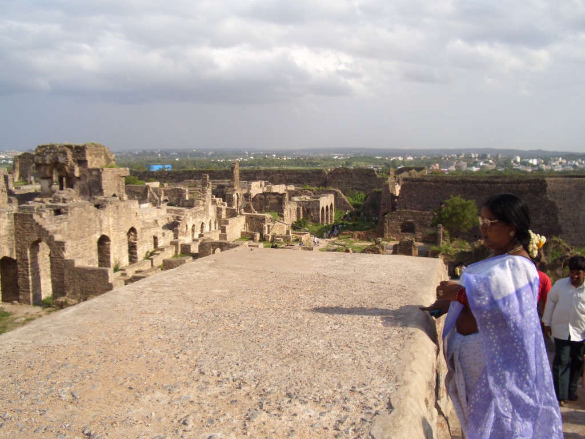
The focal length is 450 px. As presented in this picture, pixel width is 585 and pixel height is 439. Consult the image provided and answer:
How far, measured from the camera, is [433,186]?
3139 centimetres

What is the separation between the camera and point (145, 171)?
52.3m

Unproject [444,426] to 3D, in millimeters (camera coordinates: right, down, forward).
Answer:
(1079, 1468, 3219)

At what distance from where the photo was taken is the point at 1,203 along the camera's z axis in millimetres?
19469

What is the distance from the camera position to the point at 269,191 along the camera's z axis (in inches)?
1325

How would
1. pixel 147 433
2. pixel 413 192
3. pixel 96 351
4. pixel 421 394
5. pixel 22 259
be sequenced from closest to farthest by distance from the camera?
pixel 147 433 → pixel 421 394 → pixel 96 351 → pixel 22 259 → pixel 413 192

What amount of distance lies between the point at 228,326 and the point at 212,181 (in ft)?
121

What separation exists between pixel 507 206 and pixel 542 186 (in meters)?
28.3

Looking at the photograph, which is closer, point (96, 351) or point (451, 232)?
point (96, 351)

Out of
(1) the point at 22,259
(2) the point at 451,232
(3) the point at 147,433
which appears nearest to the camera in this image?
(3) the point at 147,433

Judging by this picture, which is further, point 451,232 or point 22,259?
point 451,232

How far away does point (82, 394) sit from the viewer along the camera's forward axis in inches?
99.6

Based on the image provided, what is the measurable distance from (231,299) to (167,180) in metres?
48.3

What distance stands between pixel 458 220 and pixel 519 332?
22611 millimetres

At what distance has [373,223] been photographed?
2895 cm

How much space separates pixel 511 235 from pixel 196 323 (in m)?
2.31

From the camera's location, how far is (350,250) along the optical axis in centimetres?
1725

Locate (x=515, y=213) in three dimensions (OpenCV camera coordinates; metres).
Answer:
(1.28, -0.03, 2.62)

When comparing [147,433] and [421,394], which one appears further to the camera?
[421,394]

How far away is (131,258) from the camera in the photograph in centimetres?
1520

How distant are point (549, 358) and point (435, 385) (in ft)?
13.2

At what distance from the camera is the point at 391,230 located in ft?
82.8

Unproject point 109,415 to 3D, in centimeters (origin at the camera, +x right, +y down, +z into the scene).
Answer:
(-94, 100, 233)
